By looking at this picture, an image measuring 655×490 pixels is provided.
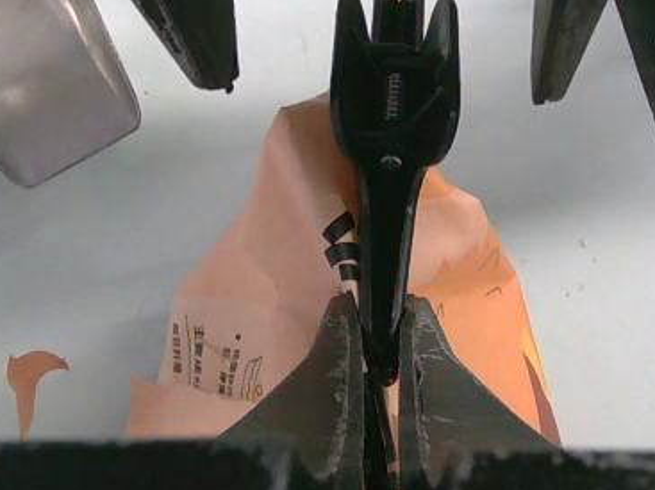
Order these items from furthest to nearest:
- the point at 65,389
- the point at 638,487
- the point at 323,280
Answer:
1. the point at 65,389
2. the point at 323,280
3. the point at 638,487

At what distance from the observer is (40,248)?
0.30m

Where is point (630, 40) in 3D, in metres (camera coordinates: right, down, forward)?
(0.162, -0.110, 0.355)

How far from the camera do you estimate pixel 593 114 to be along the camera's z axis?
0.33 m

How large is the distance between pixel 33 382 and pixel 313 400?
228mm

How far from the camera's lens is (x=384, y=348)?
0.384 ft

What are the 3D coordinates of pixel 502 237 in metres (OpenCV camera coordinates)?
(0.080, -0.003, 0.314)

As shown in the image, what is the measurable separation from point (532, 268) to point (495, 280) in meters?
0.09

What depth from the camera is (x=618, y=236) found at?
31.8 centimetres

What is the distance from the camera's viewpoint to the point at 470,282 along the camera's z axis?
21.8cm

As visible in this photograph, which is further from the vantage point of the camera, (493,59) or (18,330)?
(493,59)

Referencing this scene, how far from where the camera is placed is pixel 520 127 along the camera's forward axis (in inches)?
12.89

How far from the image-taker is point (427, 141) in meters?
0.13

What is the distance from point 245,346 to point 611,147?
22.8cm

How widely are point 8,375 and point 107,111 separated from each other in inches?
4.39

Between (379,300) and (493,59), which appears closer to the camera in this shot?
(379,300)

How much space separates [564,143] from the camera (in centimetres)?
32.7
